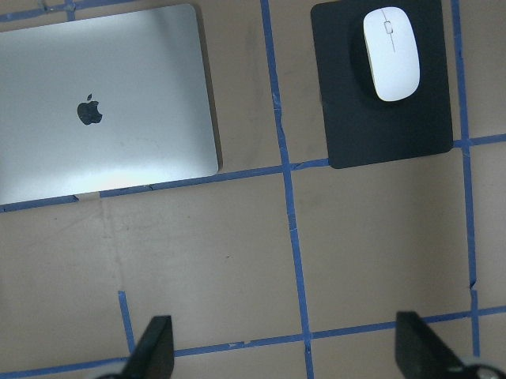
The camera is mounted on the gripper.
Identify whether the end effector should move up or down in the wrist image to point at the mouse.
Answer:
up
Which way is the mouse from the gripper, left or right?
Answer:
right
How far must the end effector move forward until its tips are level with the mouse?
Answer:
30.9cm
